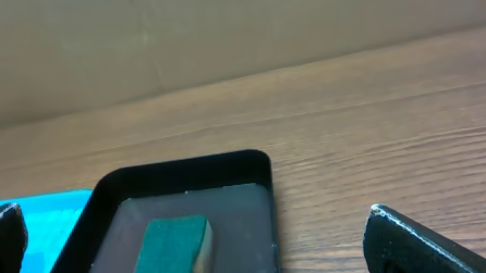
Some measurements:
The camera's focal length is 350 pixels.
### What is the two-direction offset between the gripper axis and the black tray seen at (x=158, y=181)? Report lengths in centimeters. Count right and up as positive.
-4.0, -18.0

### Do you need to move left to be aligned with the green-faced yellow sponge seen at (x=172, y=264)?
yes

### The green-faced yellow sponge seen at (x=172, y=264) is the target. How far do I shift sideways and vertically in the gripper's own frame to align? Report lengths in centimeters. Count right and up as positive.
-1.6, -16.0

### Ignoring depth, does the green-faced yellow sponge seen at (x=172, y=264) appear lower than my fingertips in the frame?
yes

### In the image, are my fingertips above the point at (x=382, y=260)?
yes

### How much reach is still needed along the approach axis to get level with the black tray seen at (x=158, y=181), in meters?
0.244

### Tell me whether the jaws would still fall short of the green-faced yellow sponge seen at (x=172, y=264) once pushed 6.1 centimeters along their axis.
yes

